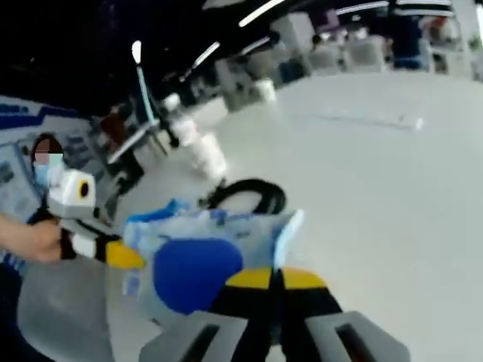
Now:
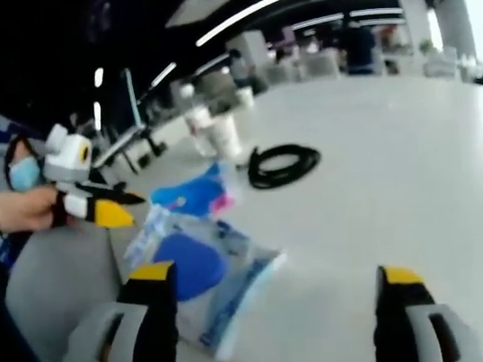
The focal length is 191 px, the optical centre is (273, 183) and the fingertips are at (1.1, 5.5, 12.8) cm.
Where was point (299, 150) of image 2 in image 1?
[264, 187]
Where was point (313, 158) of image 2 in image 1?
[277, 200]
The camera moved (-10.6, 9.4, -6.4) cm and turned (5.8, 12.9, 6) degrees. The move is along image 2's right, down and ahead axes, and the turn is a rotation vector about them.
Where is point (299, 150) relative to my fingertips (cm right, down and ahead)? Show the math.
Match in image 1: (264, 187)
Lens distortion: small
Corrected for the turn = (264, 187) rotated by (-5.8, -12.9, -6) degrees = (221, 210)
Disparity in x = 221 − 299 = -78 px
Pixels from centre = 221 − 273 = -52 px
Depth = (focal length × move right − pixels from centre × move ahead) / disparity = (191 × (-10.6) − (-52) × (-6.4)) / (-78) = (-2024.6 − 332.8) / (-78) = -2357.4 / (-78) = 30.2 cm
Right of the camera = (x − centre x) × depth / focal length = (299 − 273) × 30.2 / 191 = 4.1 cm
Down from the camera = (y − centre y) × depth / focal length = (150 − 183) × 30.2 / 191 = -5.2 cm
From the fingertips = (right, down, depth) − fingertips = (4.1, -5.2, 30.2) − (1.1, 5.5, 12.8) = (3.0, -10.7, 17.4) cm
Between the fingers? no
